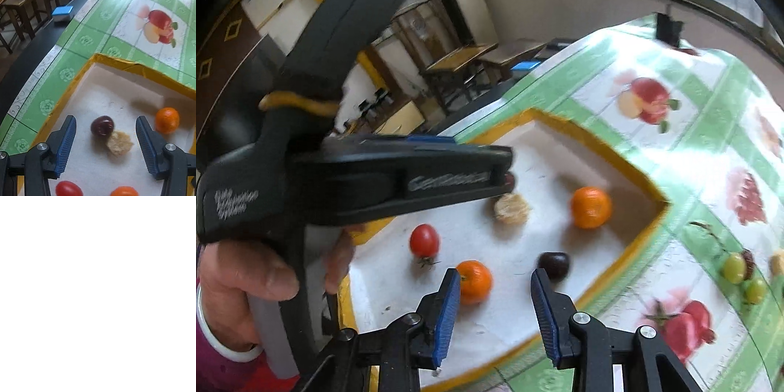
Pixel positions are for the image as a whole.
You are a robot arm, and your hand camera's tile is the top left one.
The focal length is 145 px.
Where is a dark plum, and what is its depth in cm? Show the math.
Pixel: (102, 126)
Edges: (92, 121), (112, 131)
Apparent size = sqrt((112 - 92)^2 + (131 - 121)^2) = 22 px
Actual size ≈ 2.7 cm
Distance from the camera = focal length * actual size / apparent size = 145 * 2.7 / 22 = 17.8 cm
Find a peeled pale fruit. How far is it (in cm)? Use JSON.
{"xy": [120, 141], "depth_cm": 16.6}
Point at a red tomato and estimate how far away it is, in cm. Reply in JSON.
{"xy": [69, 193], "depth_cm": 12.4}
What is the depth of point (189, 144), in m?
0.175
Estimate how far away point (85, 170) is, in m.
0.161
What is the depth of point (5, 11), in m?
0.958
